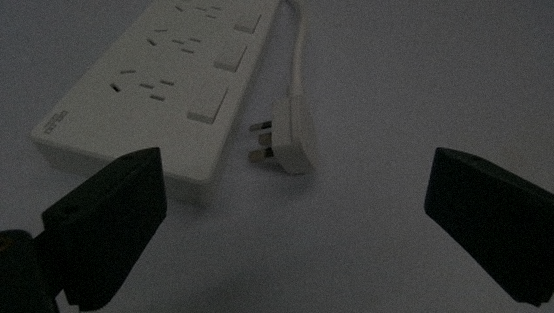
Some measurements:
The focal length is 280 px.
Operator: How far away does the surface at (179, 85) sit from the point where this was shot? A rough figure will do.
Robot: 16 centimetres.
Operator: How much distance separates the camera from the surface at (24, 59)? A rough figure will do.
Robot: 18 centimetres.
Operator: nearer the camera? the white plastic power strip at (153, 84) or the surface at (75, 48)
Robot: The white plastic power strip at (153, 84).
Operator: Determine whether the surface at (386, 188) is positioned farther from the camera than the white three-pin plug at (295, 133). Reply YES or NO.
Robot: YES.
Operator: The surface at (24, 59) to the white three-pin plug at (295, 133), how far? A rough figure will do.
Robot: 19 centimetres.
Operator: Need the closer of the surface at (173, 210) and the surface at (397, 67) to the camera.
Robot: The surface at (173, 210).
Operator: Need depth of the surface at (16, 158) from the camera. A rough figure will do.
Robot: 15 centimetres.
